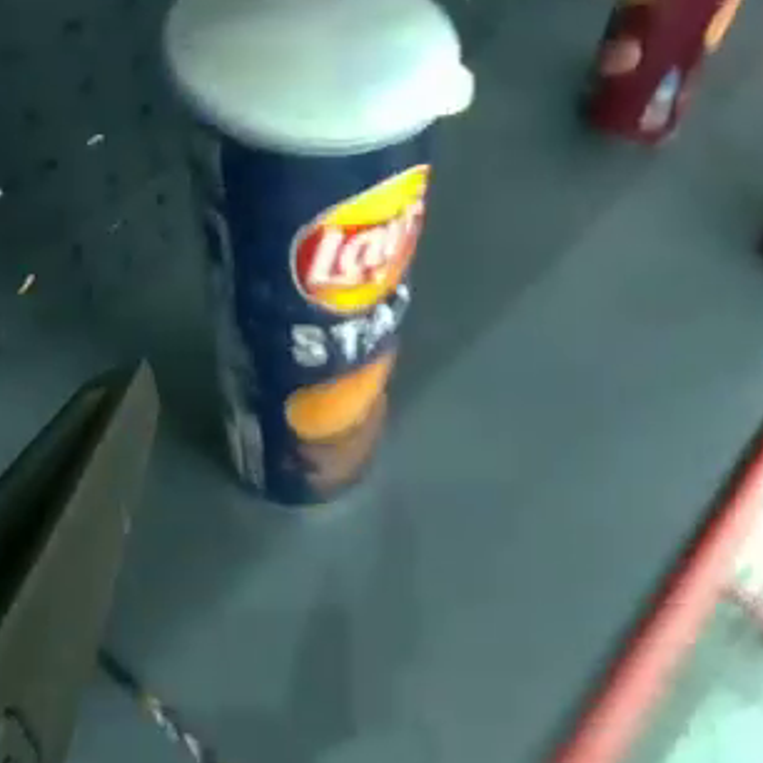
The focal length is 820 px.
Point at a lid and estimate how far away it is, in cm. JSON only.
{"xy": [312, 48], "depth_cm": 20.0}
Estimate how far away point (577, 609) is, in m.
0.35
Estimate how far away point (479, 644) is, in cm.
34.3
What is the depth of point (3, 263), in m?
0.35
